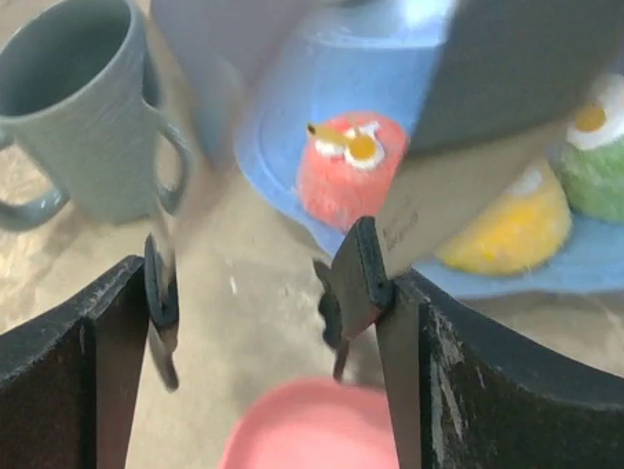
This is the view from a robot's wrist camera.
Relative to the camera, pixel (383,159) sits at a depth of 0.243m.
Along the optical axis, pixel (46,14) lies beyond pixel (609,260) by 0.080m.
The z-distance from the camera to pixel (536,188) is 0.221m.
